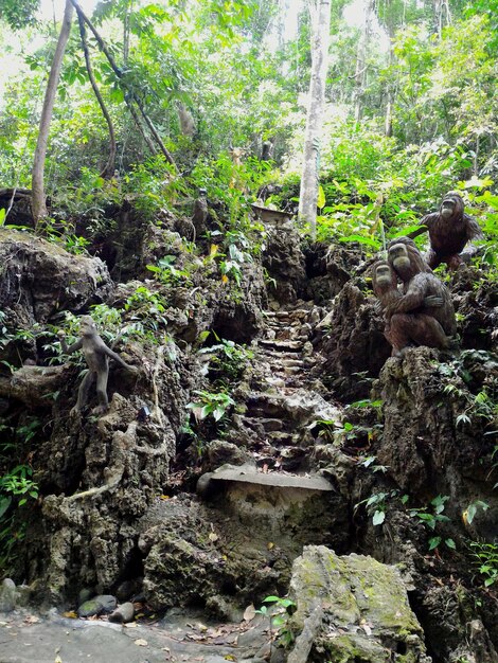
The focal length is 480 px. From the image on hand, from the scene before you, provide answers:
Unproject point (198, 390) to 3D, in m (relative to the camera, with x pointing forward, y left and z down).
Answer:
(6.44, 0.68, 0.79)

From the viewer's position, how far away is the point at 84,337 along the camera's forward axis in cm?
535

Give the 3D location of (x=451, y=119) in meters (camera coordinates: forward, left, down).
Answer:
(12.96, -5.48, -5.74)

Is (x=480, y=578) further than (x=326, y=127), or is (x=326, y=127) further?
(x=326, y=127)

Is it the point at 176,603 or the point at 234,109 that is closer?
the point at 176,603

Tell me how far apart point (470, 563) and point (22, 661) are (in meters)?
3.31

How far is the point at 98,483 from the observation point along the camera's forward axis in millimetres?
4746

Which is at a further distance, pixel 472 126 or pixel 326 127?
pixel 326 127

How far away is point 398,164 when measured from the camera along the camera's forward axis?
12.9 metres

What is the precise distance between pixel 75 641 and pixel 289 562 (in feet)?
6.44

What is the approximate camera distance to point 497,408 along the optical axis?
13.5 ft

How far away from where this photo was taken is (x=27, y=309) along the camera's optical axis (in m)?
6.80

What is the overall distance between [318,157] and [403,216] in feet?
14.6

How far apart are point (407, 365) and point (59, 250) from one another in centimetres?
564

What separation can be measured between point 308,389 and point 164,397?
227cm

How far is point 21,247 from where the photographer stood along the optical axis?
692 cm

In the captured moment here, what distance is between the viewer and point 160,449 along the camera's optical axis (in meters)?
5.24

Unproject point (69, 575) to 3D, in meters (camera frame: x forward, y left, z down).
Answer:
(4.23, 1.58, 2.15)

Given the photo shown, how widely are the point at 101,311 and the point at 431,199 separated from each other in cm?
821

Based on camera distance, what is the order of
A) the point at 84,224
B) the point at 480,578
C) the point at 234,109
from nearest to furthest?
the point at 480,578 → the point at 84,224 → the point at 234,109

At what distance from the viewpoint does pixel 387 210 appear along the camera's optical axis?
35.1ft

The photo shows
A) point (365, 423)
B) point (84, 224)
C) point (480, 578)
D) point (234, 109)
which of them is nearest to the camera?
point (480, 578)

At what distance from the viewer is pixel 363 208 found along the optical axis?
9180 mm
